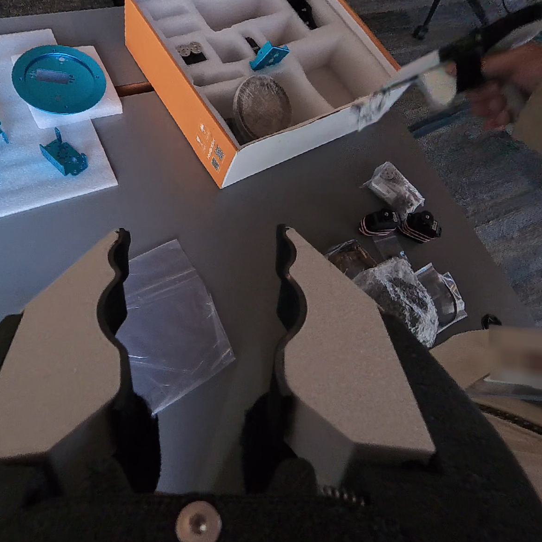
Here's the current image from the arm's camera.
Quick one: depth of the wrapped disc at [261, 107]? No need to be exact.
21 inches
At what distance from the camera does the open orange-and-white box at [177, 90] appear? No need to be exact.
19 inches
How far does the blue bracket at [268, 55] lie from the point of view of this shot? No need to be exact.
20 inches
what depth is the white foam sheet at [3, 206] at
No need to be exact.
16 inches
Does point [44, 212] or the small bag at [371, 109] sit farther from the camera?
The small bag at [371, 109]
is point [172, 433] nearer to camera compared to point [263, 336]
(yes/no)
Yes
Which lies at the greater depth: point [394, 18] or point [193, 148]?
Point [394, 18]
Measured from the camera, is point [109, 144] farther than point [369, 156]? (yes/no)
No
